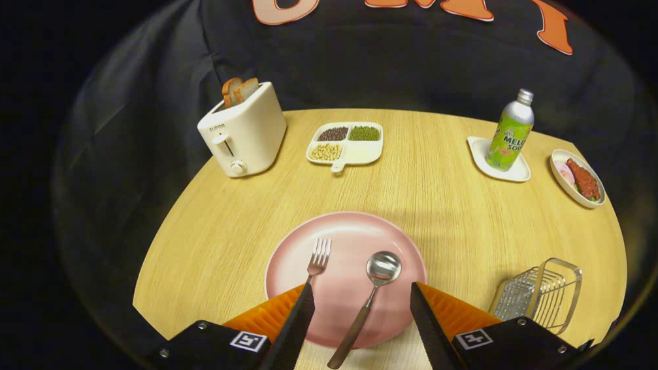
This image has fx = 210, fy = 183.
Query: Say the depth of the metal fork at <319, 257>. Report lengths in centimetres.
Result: It's 28.1 centimetres away.
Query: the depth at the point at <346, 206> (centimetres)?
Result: The camera is 35.3 centimetres from the point at <346, 206>.
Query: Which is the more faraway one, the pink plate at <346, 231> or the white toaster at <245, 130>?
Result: The white toaster is the farther one.
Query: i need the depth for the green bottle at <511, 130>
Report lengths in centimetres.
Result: 26.3 centimetres from the camera.
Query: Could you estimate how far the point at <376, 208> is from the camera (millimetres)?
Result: It's roughly 336 millimetres from the lens.
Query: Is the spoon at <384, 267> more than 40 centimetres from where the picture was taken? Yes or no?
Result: no
